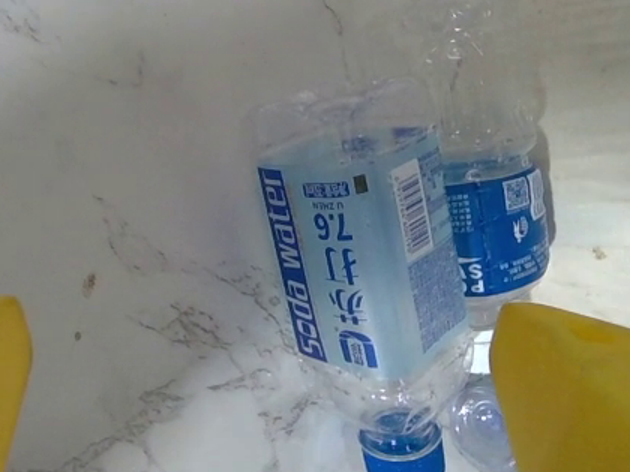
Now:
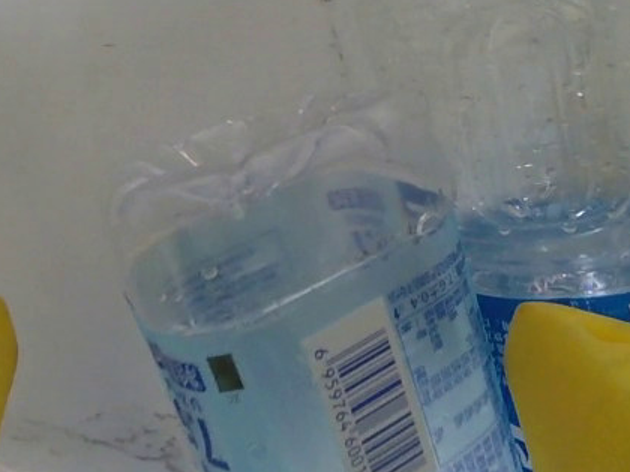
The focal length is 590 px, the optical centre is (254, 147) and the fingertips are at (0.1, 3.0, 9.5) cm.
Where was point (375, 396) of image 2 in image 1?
[414, 204]
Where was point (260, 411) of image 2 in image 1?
[373, 203]
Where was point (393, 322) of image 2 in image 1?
[420, 171]
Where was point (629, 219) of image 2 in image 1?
[501, 141]
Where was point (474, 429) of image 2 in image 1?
[445, 232]
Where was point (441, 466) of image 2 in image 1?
[434, 246]
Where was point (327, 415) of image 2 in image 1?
[398, 208]
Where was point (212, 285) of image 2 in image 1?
[344, 150]
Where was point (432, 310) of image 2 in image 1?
[432, 170]
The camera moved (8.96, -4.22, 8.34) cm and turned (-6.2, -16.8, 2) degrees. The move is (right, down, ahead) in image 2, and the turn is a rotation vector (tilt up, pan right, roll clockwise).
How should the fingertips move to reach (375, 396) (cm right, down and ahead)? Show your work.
In image 1: (414, 204)
Lens distortion: small
Corrected for the turn = (414, 204) rotated by (6.2, 16.8, -2) degrees = (622, 133)
Shift in y = 133 - 396 = -263 px
Pixels from centre = 133 - 147 = -14 px
Depth = (focal length * move down - pixels from centre * move ahead) / shift = (590 * (-4.22) - (-14) * 8.34) / (-263) = (-2489.8 - (-116.76)) / (-263) = -2373.04 / (-263) = 9.0 cm
Right of the camera = (x - centre x) * depth / focal length = (375 - 254) * 9.0 / 590 = 1.8 cm
Down from the camera = (y - centre y) * depth / focal length = (396 - 147) * 9.0 / 590 = 3.8 cm
Offset = (right, down, depth) - fingertips = (1.8, 3.8, 9.0) - (0.1, 3.0, 9.5) = (1.7, 0.8, -0.5) cm
Between the fingers? yes
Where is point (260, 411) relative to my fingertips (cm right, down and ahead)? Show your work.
In image 1: (373, 203)
Lens distortion: small
Corrected for the turn = (373, 203) rotated by (6.2, 16.8, -2) degrees = (571, 133)
Shift in x = 571 - 260 = 311 px
Pixels from centre = 571 - 254 = 317 px
Depth = (focal length * move right - pixels from centre * move ahead) / shift = (590 * 8.96 - 317 * 8.34) / 311 = (5286.4 - 2643.78) / 311 = 2642.62 / 311 = 8.5 cm
Right of the camera = (x - centre x) * depth / focal length = (260 - 254) * 8.5 / 590 = 0.1 cm
Down from the camera = (y - centre y) * depth / focal length = (411 - 147) * 8.5 / 590 = 3.8 cm
Offset = (right, down, depth) - fingertips = (0.1, 3.8, 8.5) - (0.1, 3.0, 9.5) = (0.0, 0.8, -1.0) cm
Between the fingers? yes
